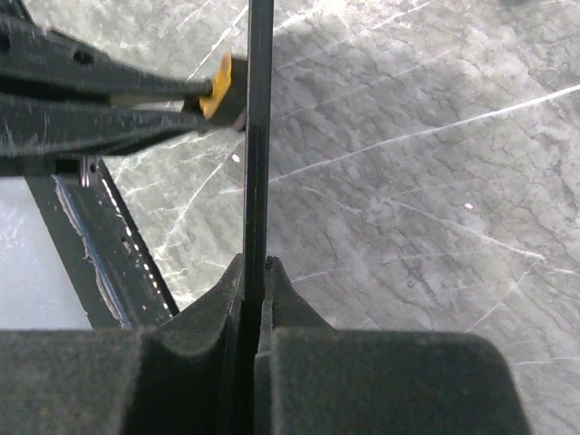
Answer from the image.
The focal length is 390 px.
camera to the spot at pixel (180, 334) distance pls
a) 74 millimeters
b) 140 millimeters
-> a)
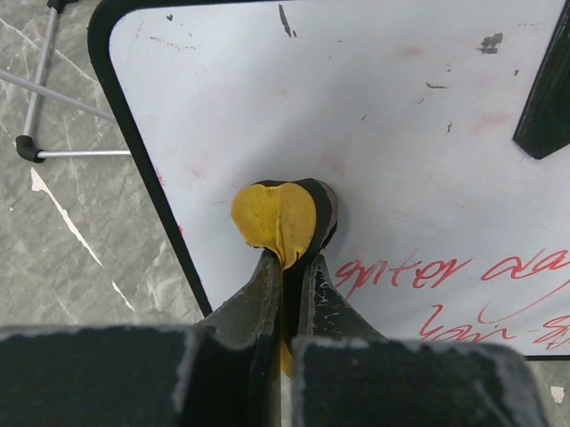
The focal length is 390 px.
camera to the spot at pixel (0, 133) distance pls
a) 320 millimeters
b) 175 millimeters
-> a)
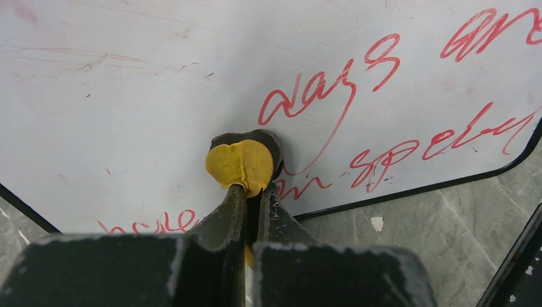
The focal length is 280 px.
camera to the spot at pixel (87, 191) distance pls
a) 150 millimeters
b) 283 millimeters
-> a)
